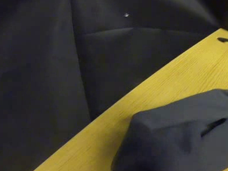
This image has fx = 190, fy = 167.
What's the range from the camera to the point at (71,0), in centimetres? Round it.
48 cm
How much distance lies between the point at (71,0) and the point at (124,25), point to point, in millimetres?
195 mm
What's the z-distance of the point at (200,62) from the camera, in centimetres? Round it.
35 cm
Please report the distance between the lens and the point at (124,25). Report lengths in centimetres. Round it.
58 cm
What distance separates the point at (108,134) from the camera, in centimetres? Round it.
21 cm
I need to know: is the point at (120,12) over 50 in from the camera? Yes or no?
no
